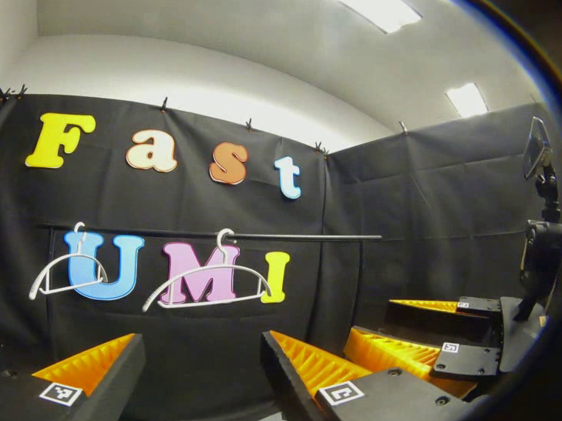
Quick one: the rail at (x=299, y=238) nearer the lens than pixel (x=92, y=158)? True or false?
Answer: True
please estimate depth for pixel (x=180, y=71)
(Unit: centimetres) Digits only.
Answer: 163.4
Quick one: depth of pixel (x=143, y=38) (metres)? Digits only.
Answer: 1.528
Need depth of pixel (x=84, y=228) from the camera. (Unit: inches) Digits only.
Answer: 18.3
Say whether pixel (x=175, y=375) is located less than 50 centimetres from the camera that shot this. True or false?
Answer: False
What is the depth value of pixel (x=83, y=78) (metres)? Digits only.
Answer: 1.128
